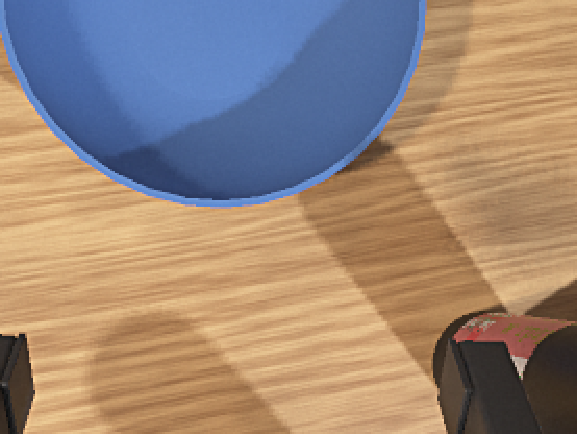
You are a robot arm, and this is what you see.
How far from the camera would you say the bowl at (x=211, y=11) is? I need it in millimeters. Digits only.

382

From the camera, how far is the point at (x=490, y=201)? I need it in millimeters. Digits only.

408

From where this photo was taken, how far away is the point at (x=344, y=324)? I need it in millimeters. Digits only.

390

Estimate the distance between the camera and the point at (x=117, y=178). I need it in millimeters. Digits only.

327

